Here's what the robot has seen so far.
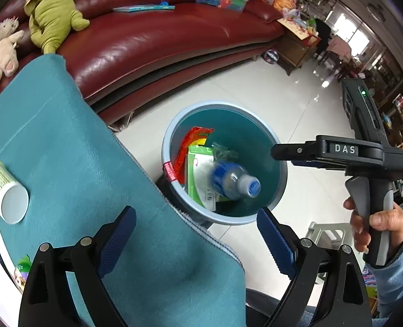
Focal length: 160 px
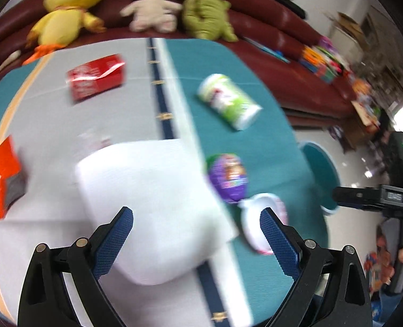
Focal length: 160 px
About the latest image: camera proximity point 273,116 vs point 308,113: Point 273,116
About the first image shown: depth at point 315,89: 59 in
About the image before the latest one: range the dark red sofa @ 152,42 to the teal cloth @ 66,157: 19 in
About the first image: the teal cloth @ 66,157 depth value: 5 in
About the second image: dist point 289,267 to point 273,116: 12 in
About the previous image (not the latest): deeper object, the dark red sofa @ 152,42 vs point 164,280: The dark red sofa @ 152,42
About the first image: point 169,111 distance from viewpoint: 32 in
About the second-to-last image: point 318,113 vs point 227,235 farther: Point 318,113
